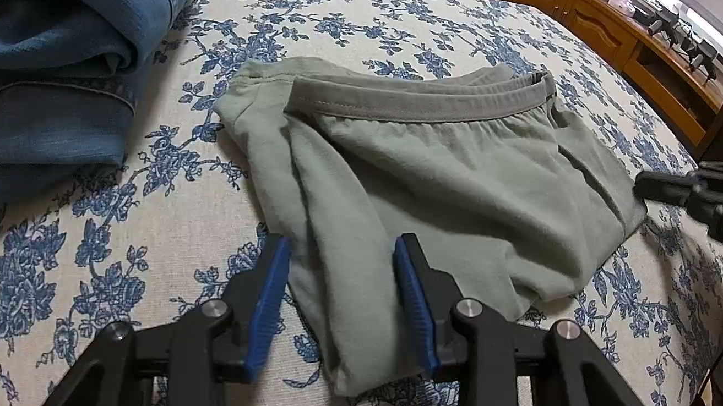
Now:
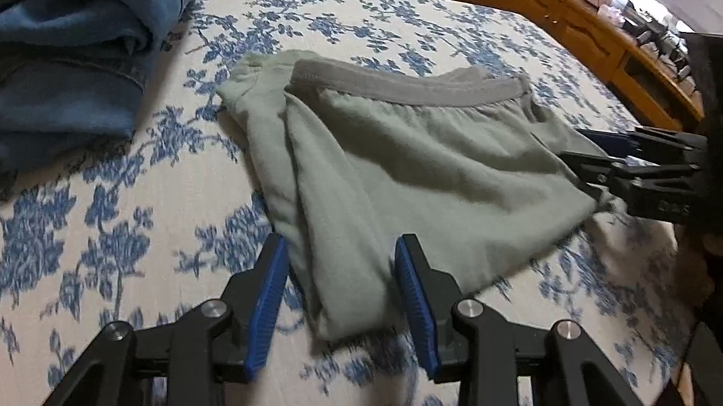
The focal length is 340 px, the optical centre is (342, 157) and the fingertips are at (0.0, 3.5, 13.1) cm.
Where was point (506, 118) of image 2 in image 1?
[532, 127]
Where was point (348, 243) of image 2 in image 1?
[364, 282]
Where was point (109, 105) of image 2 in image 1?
[94, 130]
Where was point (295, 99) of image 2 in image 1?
[297, 121]
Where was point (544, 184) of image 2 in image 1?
[576, 196]
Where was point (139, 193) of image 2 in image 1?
[131, 229]
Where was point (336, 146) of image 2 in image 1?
[347, 171]
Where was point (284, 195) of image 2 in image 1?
[292, 230]
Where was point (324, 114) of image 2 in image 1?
[330, 137]
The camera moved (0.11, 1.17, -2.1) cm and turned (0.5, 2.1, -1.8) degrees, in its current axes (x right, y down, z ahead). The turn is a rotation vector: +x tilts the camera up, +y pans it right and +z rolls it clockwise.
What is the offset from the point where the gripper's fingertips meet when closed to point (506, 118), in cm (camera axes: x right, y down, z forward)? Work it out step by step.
In image 1: (532, 127)
Lens distortion: too large to triangulate
Depth by eye ≈ 19.8 cm
Right of the camera ≈ 10.5 cm
Down from the camera ≈ -2.5 cm
Offset = (right, down, depth) − fingertips = (10.5, -2.5, 19.8) − (0.0, 3.5, 13.1) = (10.5, -6.0, 6.7) cm
Is that point where the fingertips would close? no
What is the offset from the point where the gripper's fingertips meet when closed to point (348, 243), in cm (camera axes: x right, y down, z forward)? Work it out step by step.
In image 1: (364, 282)
Lens distortion: too large to triangulate
Depth by eye ≈ 12.4 cm
Right of the camera = (x − centre x) × depth ÷ focal length = (348 − 342) × 12.4 ÷ 340 = 0.2 cm
Down from the camera = (y − centre y) × depth ÷ focal length = (243 − 157) × 12.4 ÷ 340 = 3.1 cm
Offset = (right, down, depth) − fingertips = (0.2, 3.1, 12.4) − (0.0, 3.5, 13.1) = (0.2, -0.4, -0.7) cm
Is that point where the fingertips would close? yes
